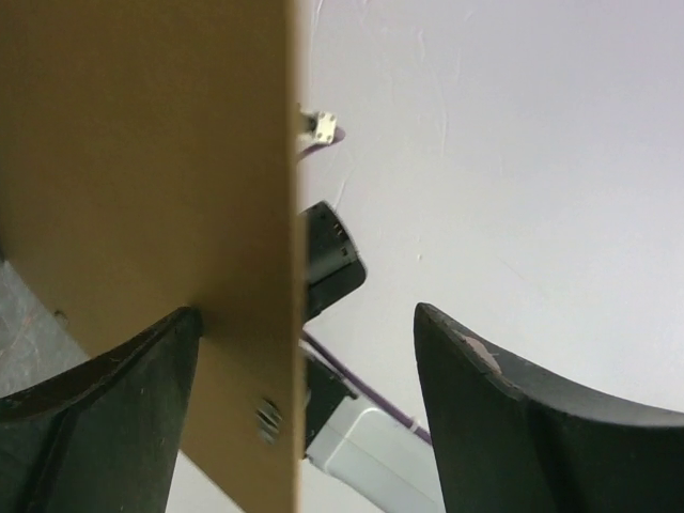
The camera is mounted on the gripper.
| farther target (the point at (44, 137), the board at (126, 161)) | point at (44, 137) |
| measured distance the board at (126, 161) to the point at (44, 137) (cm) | 7 |
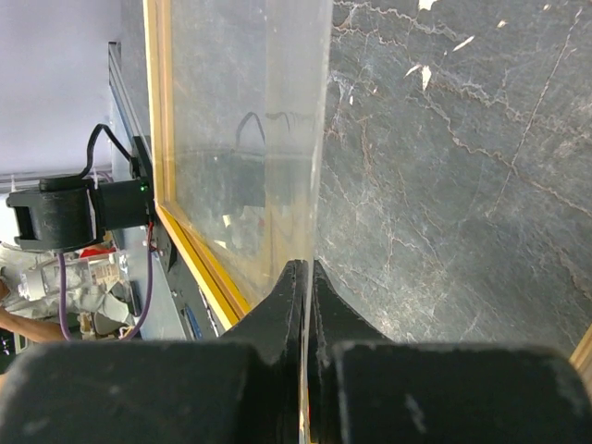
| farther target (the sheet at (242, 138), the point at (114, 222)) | point at (114, 222) |
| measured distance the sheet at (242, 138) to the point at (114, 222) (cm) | 30 |
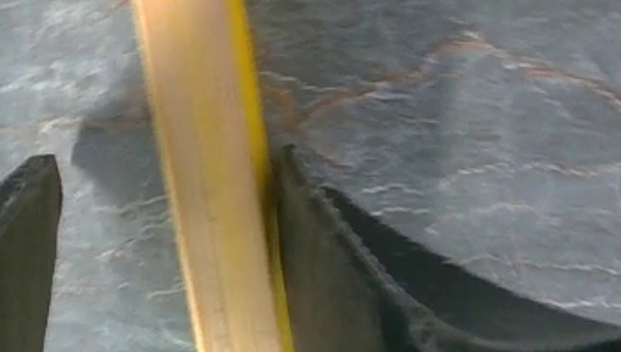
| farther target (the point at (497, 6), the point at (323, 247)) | point at (497, 6) |
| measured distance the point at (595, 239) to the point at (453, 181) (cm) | 3 |
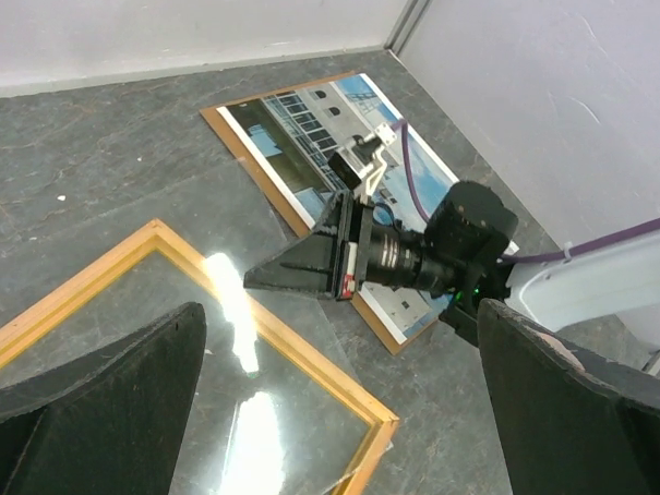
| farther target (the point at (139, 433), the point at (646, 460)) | point at (139, 433) |
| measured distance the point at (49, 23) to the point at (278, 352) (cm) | 44 |
